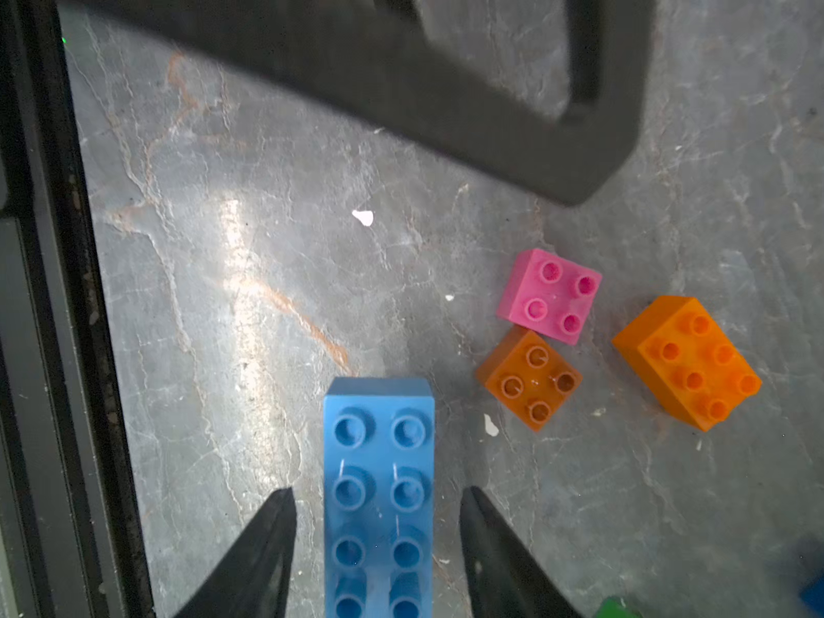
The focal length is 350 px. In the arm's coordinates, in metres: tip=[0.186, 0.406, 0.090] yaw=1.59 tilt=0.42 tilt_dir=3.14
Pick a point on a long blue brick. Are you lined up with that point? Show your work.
Long blue brick: at (377, 461)
Where the gripper would land: (377, 505)
Offset right in the picture ≈ -0.001 m
Offset up in the picture ≈ 0.013 m
Picture right, in the arm's axes = (cos(yaw), sin(yaw)) = (cos(1.59), sin(1.59)) = (-0.019, 1.000)
Picture up, in the arm's axes = (-sin(yaw), cos(yaw)) = (-1.000, -0.019)
Move = offset right · picture right + offset up · picture up = -0.001 · (-0.019, 1.000) + 0.013 · (-1.000, -0.019) = (-0.013, -0.001) m
Goal = tip + move = (0.186, 0.406) + (-0.013, -0.001) = (0.173, 0.405) m
Length of the move = √((-0.013)² + (-0.001)²) = 0.013 m
Lined up (within 0.02 m)? 0.013 < 0.02, so yes
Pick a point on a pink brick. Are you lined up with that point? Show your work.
Pink brick: at (550, 296)
Where the gripper would land: (377, 505)
Offset right in the picture ≈ 0.075 m
Offset up in the picture ≈ 0.053 m
Picture right, in the arm's axes = (cos(yaw), sin(yaw)) = (cos(1.59), sin(1.59)) = (-0.019, 1.000)
Picture up, in the arm's axes = (-sin(yaw), cos(yaw)) = (-1.000, -0.019)
Move = offset right · picture right + offset up · picture up = 0.075 · (-0.019, 1.000) + 0.053 · (-1.000, -0.019) = (-0.054, 0.074) m
Goal = tip + move = (0.186, 0.406) + (-0.054, 0.074) = (0.132, 0.480) m
Length of the move = √((-0.054)² + 0.074²) = 0.092 m
Lined up (within 0.02 m)? 0.092 ≥ 0.02, so no
